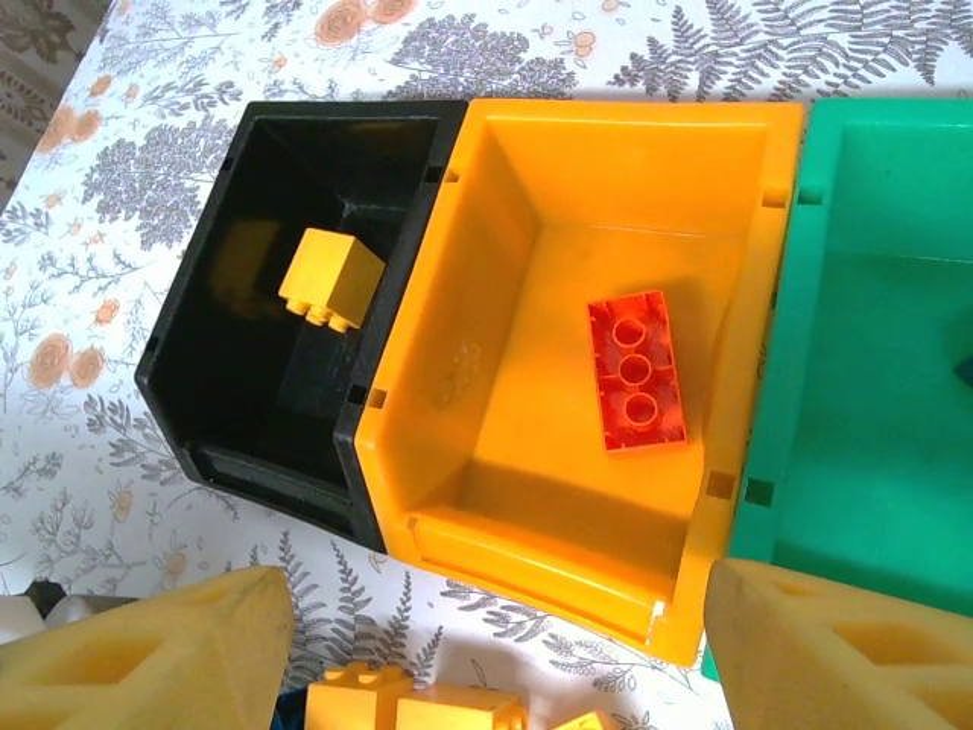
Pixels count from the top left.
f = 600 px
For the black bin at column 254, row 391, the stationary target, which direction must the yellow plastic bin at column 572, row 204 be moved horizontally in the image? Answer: left
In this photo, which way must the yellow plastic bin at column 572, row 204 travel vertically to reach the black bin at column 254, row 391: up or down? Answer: down
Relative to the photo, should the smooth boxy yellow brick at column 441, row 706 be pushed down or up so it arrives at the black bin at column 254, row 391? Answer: up
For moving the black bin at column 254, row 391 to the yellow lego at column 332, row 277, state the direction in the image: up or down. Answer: up
